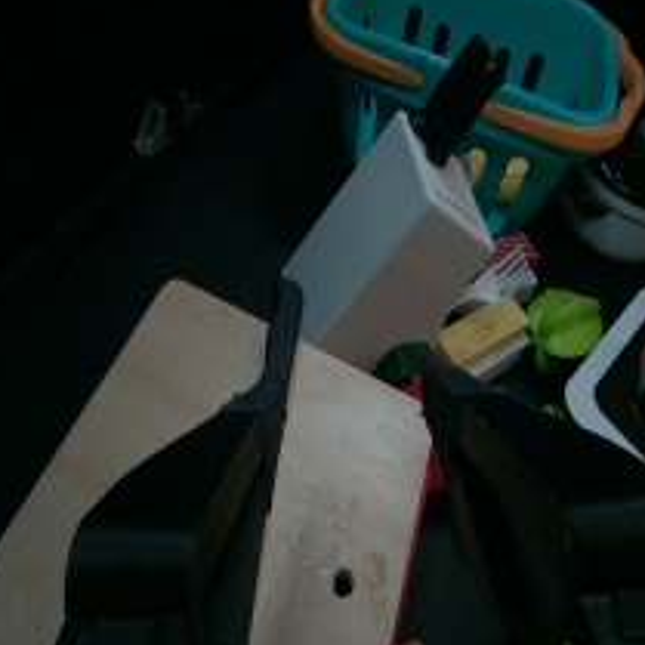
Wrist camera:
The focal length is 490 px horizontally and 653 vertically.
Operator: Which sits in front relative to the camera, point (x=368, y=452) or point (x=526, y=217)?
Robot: point (x=368, y=452)
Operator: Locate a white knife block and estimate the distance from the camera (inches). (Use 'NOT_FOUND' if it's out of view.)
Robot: (x=411, y=236), 11 in
